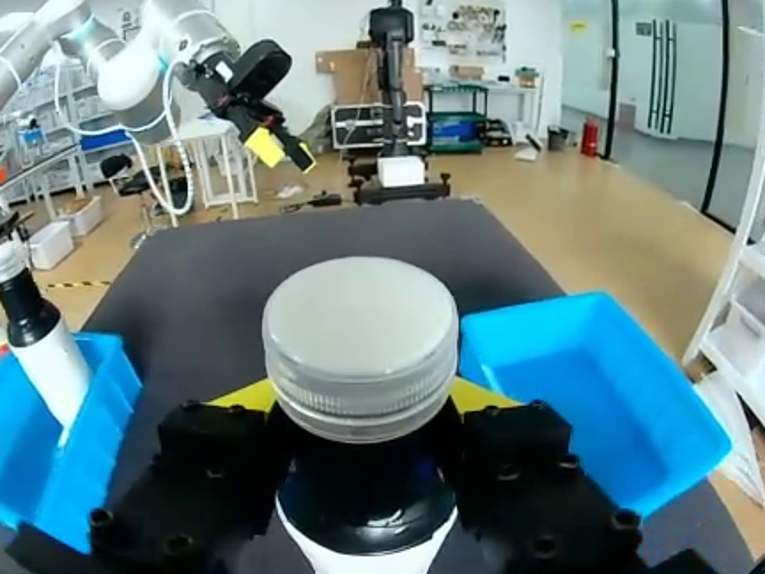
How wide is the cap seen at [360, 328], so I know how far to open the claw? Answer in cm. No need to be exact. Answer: Approximately 4 cm
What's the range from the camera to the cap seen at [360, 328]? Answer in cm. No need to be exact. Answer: Approximately 8 cm
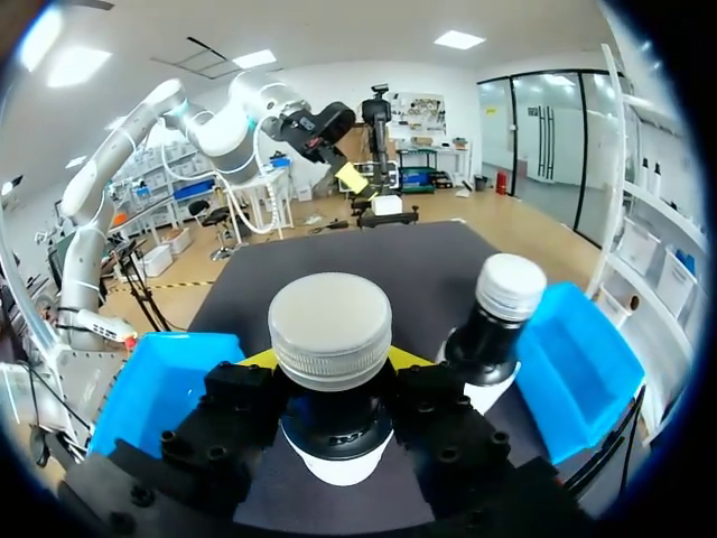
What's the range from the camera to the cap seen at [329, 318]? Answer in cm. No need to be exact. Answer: Approximately 8 cm
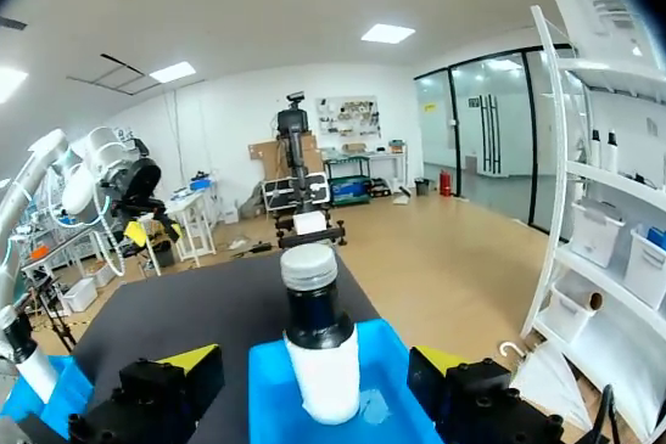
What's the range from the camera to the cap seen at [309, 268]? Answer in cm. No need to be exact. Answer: Approximately 17 cm
